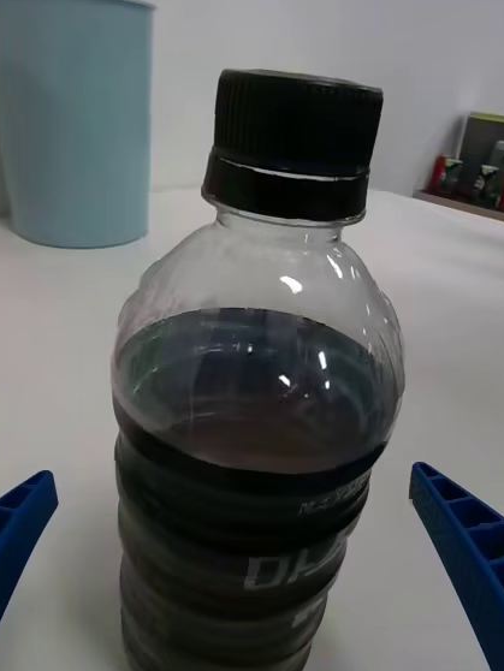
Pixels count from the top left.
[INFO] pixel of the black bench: not in frame
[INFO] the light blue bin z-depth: 42 cm
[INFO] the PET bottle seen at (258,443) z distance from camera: 9 cm
